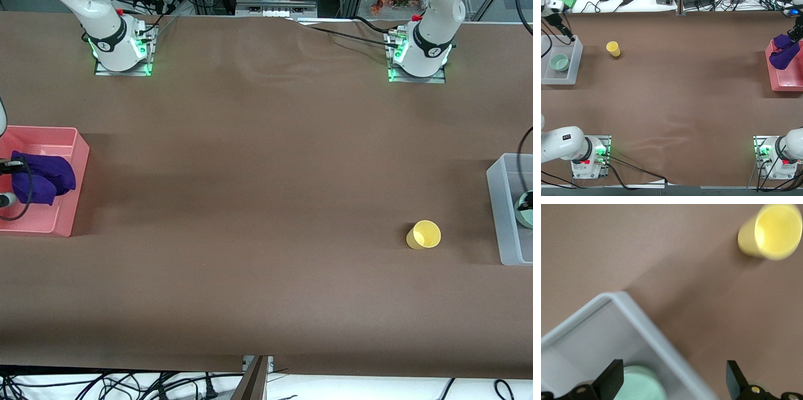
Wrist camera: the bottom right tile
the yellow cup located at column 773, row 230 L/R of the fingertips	Right
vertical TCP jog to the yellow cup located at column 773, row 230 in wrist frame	Up 6.4 inches
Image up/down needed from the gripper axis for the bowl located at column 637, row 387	Down
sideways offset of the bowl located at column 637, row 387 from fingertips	Left 3.3 inches
